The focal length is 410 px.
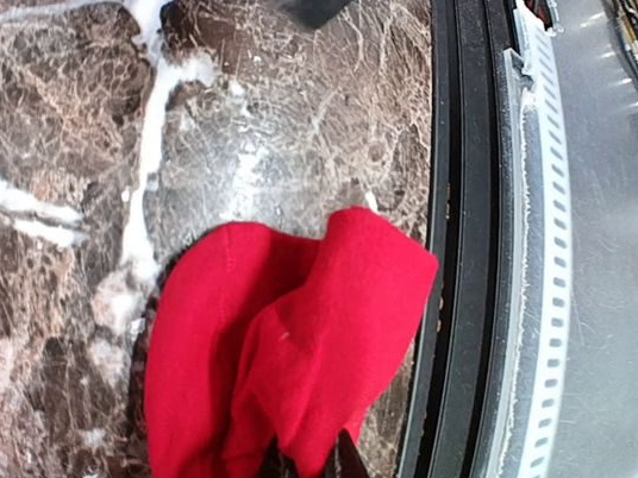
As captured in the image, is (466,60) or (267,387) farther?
(466,60)

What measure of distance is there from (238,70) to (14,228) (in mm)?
74

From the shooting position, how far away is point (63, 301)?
0.262 feet

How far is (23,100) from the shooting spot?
0.253 ft

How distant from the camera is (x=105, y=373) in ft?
0.272

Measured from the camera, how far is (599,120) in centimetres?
28.2

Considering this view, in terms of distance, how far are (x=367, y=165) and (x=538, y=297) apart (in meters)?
0.116

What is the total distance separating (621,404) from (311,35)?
36.3cm

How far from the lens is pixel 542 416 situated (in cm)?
17.8

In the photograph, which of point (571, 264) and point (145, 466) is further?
point (571, 264)

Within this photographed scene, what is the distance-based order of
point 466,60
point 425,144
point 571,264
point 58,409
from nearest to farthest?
1. point 58,409
2. point 425,144
3. point 466,60
4. point 571,264

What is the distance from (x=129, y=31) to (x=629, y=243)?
0.387 meters

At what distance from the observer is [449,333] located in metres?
0.147

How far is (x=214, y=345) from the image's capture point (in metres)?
0.092

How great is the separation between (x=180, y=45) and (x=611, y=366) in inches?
13.05

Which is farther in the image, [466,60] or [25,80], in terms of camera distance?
[466,60]

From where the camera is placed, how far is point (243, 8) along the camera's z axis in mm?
113

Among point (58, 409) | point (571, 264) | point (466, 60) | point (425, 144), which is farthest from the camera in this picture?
point (571, 264)

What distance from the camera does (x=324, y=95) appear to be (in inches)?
4.96

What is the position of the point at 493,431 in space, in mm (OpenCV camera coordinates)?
(78, 85, 157)

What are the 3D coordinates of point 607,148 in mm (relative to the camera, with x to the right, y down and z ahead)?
(247, -76, 284)

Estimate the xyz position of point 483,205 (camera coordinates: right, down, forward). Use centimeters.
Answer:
(7.1, -1.4, 16.6)

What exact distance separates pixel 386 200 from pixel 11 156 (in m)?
0.112
